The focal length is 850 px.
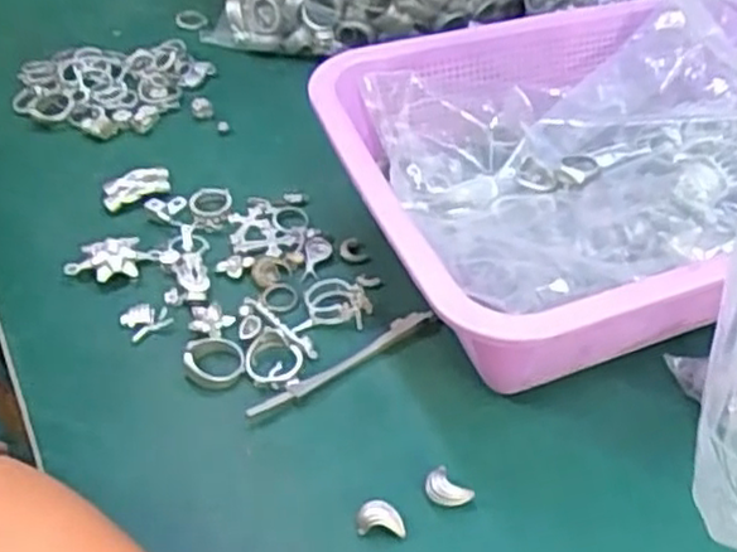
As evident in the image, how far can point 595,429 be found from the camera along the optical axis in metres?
0.38

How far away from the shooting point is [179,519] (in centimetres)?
35.7

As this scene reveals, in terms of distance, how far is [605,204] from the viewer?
0.43 metres

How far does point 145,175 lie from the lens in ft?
1.64

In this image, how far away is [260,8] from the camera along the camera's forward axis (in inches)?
23.74

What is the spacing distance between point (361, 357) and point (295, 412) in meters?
0.04

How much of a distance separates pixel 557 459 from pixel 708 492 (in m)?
0.15

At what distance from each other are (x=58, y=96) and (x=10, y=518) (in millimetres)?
323

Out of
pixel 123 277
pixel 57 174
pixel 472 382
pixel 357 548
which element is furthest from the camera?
pixel 57 174

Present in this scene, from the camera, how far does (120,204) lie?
49.1 centimetres

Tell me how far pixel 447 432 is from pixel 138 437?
0.13m

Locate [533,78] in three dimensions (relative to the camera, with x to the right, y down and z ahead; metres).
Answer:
(0.097, -0.117, 0.493)

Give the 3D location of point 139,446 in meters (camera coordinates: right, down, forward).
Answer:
(-0.097, 0.073, 0.382)

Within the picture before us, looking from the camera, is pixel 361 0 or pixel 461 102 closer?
pixel 461 102

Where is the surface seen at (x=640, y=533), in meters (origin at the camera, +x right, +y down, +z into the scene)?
(0.112, 0.107, 0.339)

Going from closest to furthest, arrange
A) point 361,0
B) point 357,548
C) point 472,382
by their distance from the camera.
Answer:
point 357,548 → point 472,382 → point 361,0

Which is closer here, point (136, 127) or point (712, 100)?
point (712, 100)

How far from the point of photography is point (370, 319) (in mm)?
430

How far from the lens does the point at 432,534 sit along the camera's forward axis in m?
0.35

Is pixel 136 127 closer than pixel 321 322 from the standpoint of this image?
No

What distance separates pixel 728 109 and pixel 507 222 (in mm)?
144

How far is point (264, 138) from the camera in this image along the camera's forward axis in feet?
1.80

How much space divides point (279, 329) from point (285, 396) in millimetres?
39
